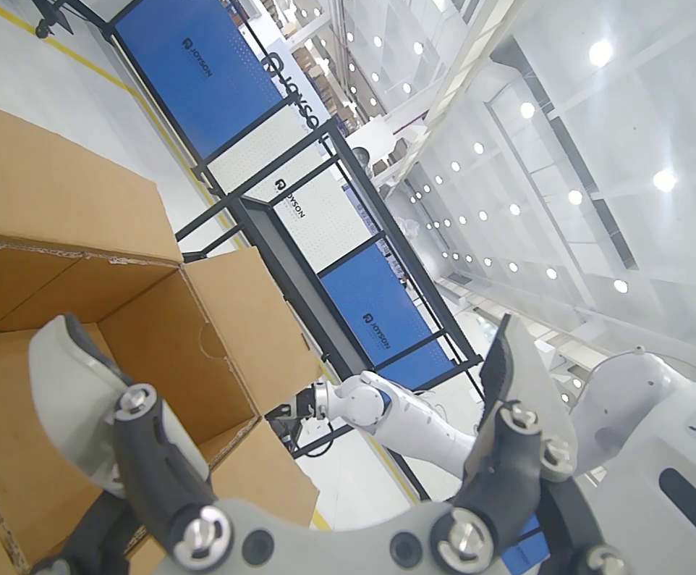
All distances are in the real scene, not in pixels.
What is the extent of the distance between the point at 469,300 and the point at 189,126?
4.979 meters

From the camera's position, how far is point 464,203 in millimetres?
6178

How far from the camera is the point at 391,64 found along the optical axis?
563.1cm

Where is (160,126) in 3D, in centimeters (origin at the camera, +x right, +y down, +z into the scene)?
(-159.7, -137.3, 289.0)

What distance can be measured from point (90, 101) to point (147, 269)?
2.394m

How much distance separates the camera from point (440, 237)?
6350mm

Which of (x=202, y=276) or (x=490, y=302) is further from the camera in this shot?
(x=490, y=302)

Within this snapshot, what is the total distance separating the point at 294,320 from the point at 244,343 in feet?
0.274

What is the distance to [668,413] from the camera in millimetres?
339

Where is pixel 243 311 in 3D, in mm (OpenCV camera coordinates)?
(-147, 34, 482)

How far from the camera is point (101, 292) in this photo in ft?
1.270

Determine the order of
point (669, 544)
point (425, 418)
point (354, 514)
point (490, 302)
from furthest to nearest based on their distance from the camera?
point (490, 302)
point (354, 514)
point (425, 418)
point (669, 544)

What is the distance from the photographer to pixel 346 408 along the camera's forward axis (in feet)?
2.116

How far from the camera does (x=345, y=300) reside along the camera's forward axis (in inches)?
123.78

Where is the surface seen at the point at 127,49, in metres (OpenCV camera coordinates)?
(-1.904, -2.065, 2.880)

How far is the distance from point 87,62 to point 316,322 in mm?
2723

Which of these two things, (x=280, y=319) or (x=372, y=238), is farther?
(x=372, y=238)

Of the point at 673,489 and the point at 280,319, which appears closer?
the point at 673,489

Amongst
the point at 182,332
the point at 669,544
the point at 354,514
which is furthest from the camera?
the point at 354,514

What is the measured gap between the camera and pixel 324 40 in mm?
5486

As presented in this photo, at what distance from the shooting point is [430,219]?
6.303m

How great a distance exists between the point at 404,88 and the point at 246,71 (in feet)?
12.111

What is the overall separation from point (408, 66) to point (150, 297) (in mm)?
6284
